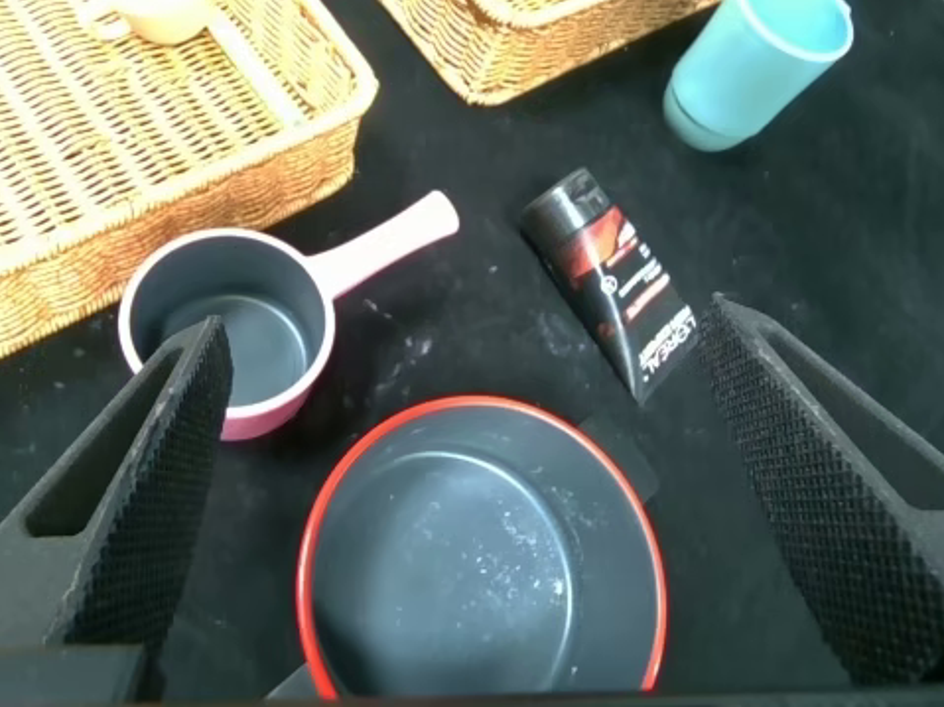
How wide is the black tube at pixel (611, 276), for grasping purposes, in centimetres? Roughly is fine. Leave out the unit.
6
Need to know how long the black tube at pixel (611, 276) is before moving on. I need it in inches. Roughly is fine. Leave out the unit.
5
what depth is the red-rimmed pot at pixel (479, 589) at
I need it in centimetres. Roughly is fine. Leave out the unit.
30
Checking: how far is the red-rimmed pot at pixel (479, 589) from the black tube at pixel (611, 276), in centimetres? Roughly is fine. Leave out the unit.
18
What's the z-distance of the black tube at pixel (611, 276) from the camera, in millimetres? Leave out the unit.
352
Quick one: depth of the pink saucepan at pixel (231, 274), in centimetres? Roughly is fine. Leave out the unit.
31
